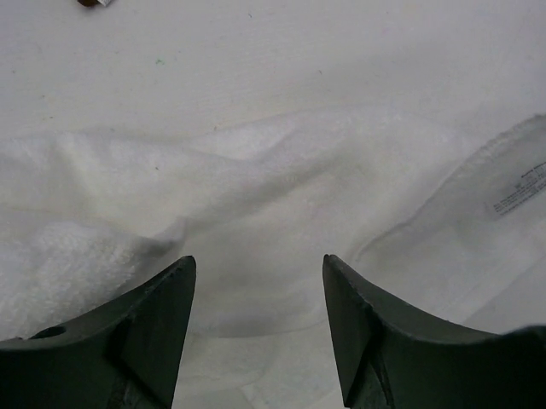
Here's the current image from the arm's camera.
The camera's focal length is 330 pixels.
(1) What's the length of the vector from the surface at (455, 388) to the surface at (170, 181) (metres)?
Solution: 0.235
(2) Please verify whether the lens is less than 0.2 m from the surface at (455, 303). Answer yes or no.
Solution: no
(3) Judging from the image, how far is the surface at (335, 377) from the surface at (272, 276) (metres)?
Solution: 0.091
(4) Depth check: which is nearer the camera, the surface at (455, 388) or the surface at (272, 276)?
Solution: surface at (455, 388)
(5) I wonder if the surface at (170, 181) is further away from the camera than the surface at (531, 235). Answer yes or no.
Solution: no
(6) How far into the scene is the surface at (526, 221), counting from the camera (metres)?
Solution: 0.294
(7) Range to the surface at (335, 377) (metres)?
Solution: 0.252
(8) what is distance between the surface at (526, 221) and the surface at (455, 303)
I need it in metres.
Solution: 0.102
